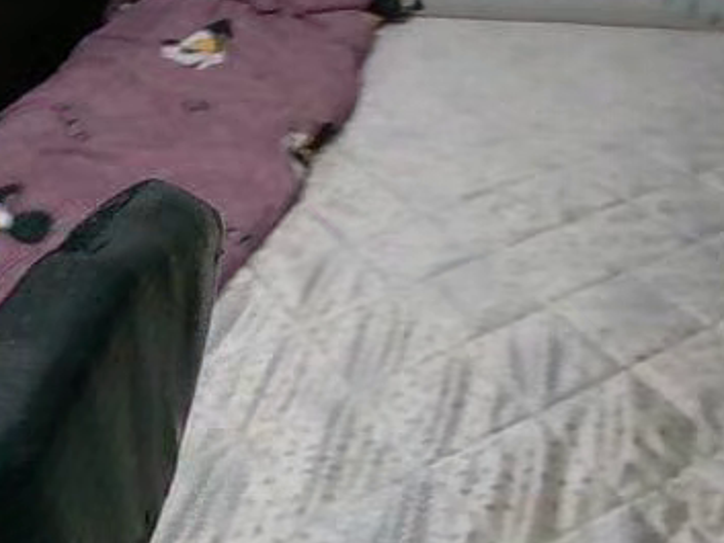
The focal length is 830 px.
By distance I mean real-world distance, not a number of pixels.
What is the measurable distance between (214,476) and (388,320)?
0.20m

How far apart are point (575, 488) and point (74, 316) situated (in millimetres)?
538

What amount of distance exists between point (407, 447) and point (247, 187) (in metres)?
0.37

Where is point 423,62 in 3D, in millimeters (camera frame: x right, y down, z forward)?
(87, -297, 1161)

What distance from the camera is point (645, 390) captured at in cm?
62.9

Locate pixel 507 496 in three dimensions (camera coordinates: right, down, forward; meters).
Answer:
(0.097, 0.148, 0.562)

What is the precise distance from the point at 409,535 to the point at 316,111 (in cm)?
57.5

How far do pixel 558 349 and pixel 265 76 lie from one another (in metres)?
0.57

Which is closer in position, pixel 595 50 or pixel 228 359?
pixel 228 359

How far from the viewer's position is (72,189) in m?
0.88

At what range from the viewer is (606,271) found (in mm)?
751

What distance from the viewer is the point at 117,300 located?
0.07 meters

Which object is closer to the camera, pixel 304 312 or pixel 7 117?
pixel 304 312

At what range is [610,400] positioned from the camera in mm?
624

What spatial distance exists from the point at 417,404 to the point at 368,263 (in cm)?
18.7

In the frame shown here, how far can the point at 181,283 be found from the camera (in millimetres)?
88

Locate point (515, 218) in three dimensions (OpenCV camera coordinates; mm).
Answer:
(154, -54, 829)

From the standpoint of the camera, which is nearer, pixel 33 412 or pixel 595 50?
pixel 33 412

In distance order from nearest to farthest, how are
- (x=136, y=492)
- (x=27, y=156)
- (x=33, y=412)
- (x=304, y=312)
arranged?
(x=33, y=412) → (x=136, y=492) → (x=304, y=312) → (x=27, y=156)

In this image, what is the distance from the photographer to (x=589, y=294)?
2.380 ft

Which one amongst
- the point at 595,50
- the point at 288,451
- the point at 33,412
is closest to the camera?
the point at 33,412

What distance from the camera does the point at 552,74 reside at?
1106mm

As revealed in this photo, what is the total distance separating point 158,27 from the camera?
1.19 meters
